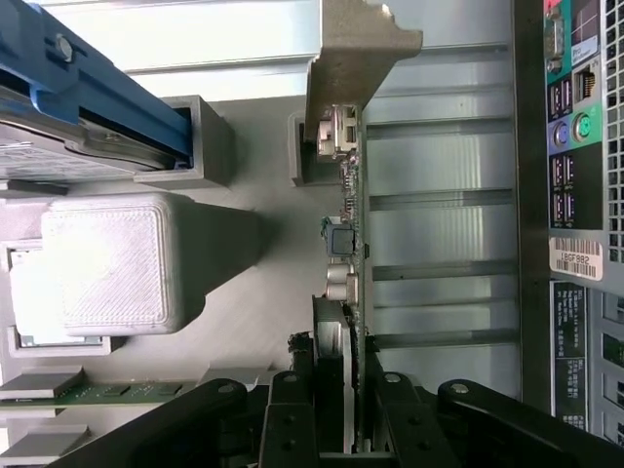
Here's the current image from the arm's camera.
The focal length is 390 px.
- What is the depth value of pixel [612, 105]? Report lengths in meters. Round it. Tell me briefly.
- From the lens, pixel [612, 105] is about 0.15 m away.
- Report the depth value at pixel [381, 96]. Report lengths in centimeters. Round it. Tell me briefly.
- Pixel [381, 96] appears at a camera distance of 21 cm.
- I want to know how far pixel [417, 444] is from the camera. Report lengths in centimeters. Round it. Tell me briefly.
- Relative to the camera, pixel [417, 444] sits at a depth of 8 cm.
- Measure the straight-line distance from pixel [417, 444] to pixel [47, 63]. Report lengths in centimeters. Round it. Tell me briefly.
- A straight line from pixel [417, 444] to pixel [47, 63] would be 11 cm long.
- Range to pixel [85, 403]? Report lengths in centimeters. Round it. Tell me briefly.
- Pixel [85, 403] is at a depth of 19 cm.
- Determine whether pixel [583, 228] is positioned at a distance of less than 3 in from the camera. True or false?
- False.
